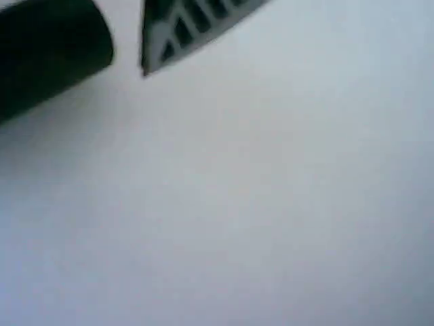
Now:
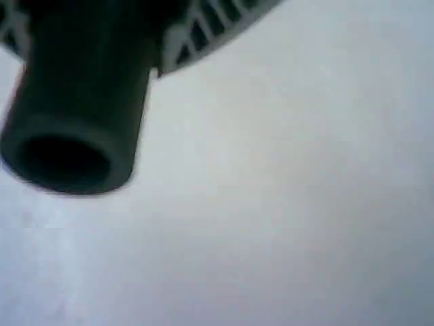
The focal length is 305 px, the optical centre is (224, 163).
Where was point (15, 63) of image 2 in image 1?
[165, 92]
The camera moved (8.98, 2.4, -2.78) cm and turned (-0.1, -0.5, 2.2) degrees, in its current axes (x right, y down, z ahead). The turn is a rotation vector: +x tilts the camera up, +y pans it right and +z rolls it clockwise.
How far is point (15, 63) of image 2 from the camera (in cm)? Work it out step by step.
In image 1: (165, 92)
Lens distortion: small
With the camera's turn undone = (165, 92) rotated by (0.1, 0.5, -2.2) degrees = (165, 94)
Disparity in x = 165 - 15 = 150 px
Pixels from centre = 165 - 224 = -59 px
Depth = (focal length * move right - pixels from centre * move ahead) / disparity = (305 * 8.98 - (-59) * (-2.78)) / 150 = (2738.9 - 164.02) / 150 = 2574.88 / 150 = 17.2 cm
